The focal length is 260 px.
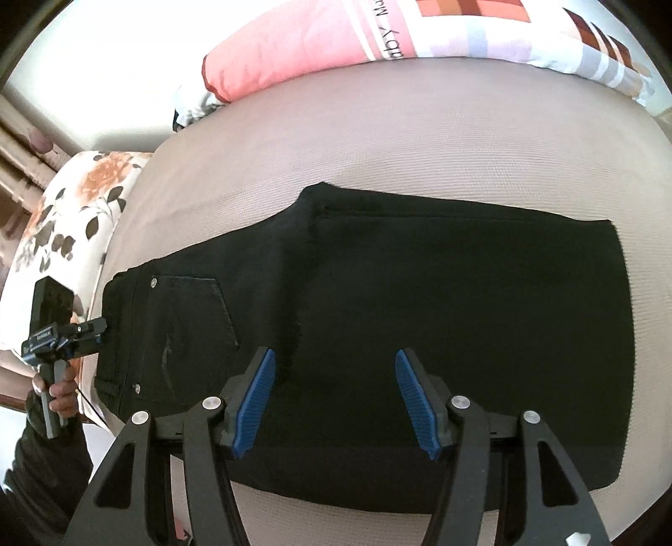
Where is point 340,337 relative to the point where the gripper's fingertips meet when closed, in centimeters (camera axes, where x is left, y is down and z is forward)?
(-0.2, -0.3, 3.8)

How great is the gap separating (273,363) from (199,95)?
0.540 m

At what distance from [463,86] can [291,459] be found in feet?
1.395

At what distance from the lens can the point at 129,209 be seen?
394 millimetres

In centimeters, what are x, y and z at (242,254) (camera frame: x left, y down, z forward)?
(7.6, -2.6, 20.5)

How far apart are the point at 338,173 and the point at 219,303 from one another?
15.7 cm

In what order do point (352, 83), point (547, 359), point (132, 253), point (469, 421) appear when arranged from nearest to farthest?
1. point (469, 421)
2. point (547, 359)
3. point (352, 83)
4. point (132, 253)

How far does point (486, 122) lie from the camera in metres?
0.196

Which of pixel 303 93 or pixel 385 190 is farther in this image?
pixel 303 93

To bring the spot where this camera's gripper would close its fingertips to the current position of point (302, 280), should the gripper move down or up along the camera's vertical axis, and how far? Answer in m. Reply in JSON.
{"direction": "up", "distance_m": 0.041}

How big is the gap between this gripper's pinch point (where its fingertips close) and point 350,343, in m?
0.035

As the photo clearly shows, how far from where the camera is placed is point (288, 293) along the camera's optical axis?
18.7cm

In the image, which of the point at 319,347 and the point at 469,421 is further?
the point at 319,347

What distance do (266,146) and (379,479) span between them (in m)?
0.351

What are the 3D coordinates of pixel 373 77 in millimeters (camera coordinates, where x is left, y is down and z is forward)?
(-55, -297, 278)

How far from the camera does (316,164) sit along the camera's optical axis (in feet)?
0.792

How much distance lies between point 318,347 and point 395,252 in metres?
0.082

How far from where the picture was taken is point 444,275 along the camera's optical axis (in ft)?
0.511

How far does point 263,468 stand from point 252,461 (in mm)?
11

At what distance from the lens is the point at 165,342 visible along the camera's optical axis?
203 mm

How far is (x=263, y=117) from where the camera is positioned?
31.7 centimetres

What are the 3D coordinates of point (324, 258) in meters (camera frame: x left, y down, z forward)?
(0.008, -0.020, 0.184)

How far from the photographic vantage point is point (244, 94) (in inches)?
14.51

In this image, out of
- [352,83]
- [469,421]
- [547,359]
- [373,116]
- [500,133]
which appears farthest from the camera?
[352,83]

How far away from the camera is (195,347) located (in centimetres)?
19.4

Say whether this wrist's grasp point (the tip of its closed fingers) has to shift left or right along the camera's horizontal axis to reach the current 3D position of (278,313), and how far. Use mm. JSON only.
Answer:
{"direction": "left", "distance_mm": 42}

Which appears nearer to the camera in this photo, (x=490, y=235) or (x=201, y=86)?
(x=490, y=235)
